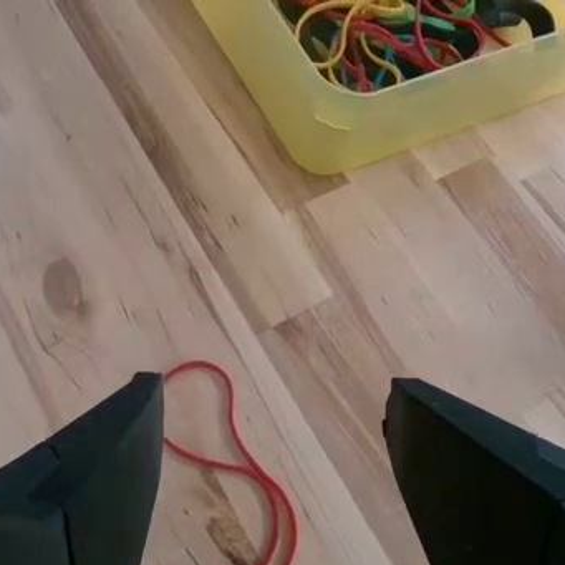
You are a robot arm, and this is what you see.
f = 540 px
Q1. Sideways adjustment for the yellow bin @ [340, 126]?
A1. right by 0.037 metres

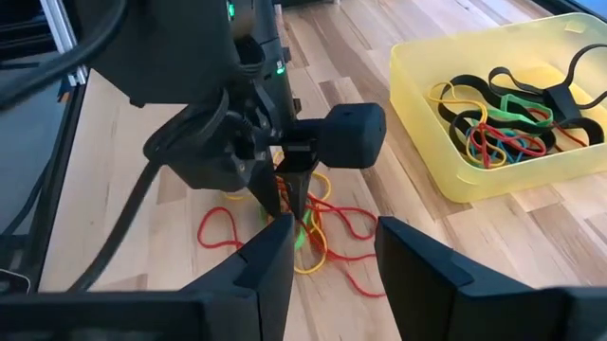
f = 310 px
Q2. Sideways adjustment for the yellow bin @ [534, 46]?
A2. right by 0.276 metres

